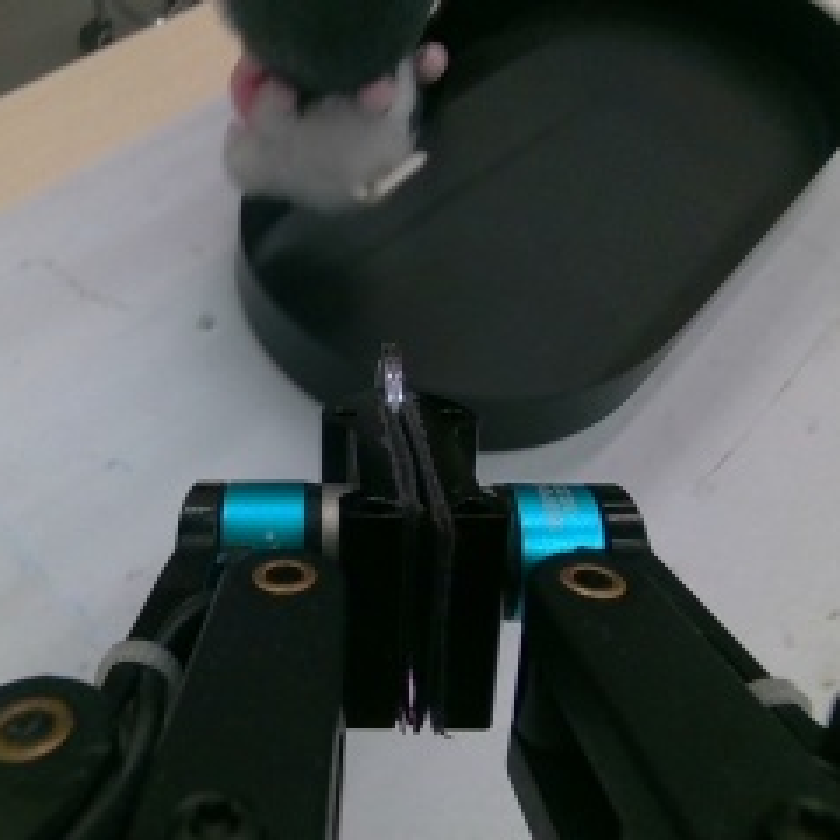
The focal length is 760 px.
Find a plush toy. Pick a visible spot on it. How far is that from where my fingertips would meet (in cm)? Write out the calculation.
Where the fingertips would meet: at (384, 469), depth ≈ 11.4 cm
Plush toy: at (337, 64), depth ≈ 18.7 cm
Ahead = object depth - fingertip depth = 18.7 - 11.4 = 7.3 cm
Right of the fingertips ≈ -0.5 cm
Down from the fingertips ≈ -9.5 cm
Total distance = √(ahead² + right² + down²) = √(7.3² + (-0.5)² + (-9.5)²) = 12.0 cm
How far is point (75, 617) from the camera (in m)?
0.20
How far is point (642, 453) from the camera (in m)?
0.23
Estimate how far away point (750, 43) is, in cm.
34.8
